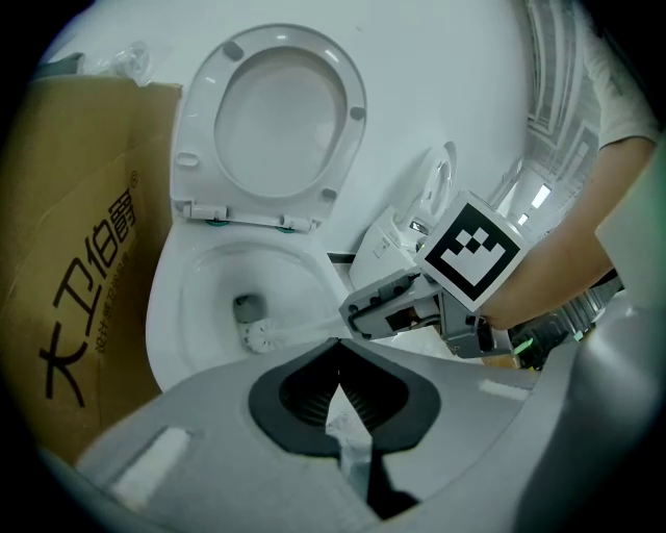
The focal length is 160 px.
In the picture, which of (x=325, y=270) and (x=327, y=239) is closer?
(x=325, y=270)

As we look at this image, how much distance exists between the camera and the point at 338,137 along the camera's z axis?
11.28 inches

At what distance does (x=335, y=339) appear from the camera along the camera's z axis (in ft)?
0.326

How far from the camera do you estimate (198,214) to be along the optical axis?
244 millimetres

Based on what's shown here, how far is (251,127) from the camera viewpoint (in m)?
0.211

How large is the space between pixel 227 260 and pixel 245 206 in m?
0.137

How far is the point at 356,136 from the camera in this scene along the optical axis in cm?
29.8

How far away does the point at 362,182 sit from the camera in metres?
0.691

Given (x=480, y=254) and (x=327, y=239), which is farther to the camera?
(x=327, y=239)

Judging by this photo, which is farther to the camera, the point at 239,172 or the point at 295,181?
the point at 295,181

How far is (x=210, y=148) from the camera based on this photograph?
0.615ft

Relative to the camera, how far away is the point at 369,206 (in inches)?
32.57

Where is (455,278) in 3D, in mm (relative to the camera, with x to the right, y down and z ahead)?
(85, 11, 95)

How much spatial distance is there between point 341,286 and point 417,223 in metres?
0.647

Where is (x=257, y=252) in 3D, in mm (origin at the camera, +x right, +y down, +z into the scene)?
(-195, -28, 372)

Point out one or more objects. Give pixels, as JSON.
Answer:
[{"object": "toilet brush", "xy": [256, 336]}]

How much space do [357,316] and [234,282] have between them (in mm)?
338

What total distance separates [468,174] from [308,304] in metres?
1.621
